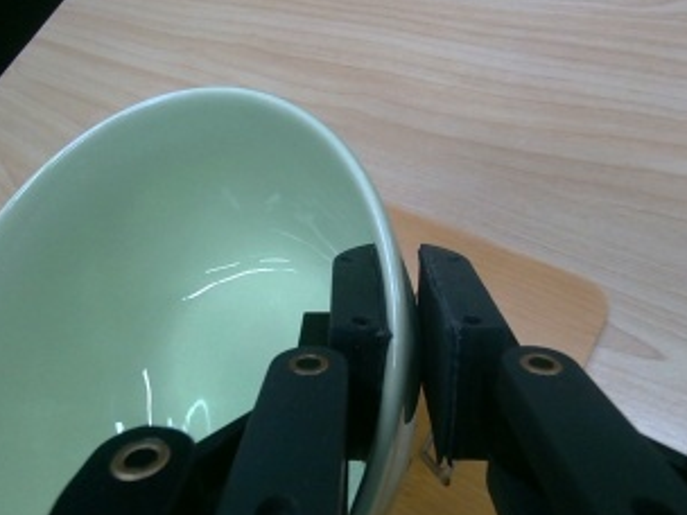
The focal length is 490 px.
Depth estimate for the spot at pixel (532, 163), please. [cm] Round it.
roughly 22 centimetres
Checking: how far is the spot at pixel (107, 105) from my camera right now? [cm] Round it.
roughly 34 centimetres
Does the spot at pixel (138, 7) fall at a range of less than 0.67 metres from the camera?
yes
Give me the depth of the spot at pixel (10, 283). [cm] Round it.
roughly 16 centimetres
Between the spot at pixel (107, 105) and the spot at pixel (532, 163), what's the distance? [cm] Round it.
roughly 28 centimetres
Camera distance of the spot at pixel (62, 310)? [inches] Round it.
roughly 7 inches
